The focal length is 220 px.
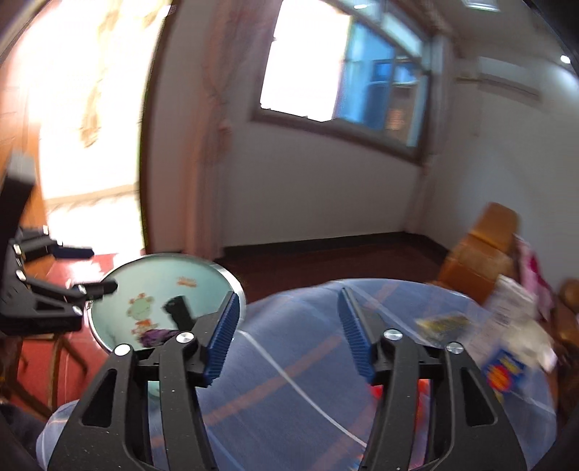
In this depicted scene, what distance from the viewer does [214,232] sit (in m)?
1.120

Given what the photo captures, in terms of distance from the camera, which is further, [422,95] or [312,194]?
[422,95]

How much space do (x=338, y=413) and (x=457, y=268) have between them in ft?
3.280

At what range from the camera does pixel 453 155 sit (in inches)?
71.40

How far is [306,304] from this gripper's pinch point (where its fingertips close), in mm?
174

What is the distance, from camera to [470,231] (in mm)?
933

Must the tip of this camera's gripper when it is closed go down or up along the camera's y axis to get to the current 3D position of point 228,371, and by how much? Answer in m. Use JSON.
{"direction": "down", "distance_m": 0.091}

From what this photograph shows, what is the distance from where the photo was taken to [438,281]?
895 mm

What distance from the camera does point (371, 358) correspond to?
69 millimetres

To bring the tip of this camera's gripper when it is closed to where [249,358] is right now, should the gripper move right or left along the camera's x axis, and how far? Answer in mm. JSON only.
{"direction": "left", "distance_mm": 39}

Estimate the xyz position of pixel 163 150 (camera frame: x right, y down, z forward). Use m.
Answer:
(-0.598, -0.420, 0.907)

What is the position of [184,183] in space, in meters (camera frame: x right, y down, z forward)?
(-0.513, -0.274, 1.020)

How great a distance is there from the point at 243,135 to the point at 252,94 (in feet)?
0.771

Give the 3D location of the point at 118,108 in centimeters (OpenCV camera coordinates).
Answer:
(-185.4, -141.9, 162.1)

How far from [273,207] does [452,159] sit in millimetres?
2047

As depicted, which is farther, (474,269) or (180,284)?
(474,269)

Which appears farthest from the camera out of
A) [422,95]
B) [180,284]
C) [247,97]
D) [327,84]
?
[422,95]

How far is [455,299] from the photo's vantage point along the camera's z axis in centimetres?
34.3

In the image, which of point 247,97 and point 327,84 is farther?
point 327,84

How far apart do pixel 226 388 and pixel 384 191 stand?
2.005 m

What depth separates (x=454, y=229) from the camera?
1952mm

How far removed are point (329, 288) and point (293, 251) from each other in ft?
4.259

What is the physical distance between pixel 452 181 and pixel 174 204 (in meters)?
2.567

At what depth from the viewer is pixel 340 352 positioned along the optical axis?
23.0 centimetres

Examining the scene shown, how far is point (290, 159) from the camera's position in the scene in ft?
4.231

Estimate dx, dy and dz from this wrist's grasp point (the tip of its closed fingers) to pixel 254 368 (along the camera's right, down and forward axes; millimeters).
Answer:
(-33, 92, 62)

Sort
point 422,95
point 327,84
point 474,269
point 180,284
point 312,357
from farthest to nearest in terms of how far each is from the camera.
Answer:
1. point 422,95
2. point 327,84
3. point 474,269
4. point 180,284
5. point 312,357
